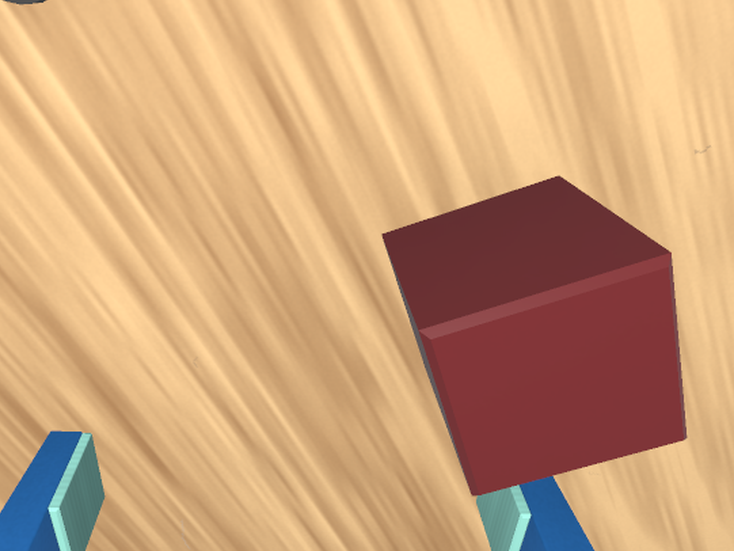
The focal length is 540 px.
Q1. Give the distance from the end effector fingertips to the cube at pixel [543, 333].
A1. 2.8 in.

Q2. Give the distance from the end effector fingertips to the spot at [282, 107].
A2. 3.1 in.

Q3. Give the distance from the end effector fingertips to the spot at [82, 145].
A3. 3.2 in.

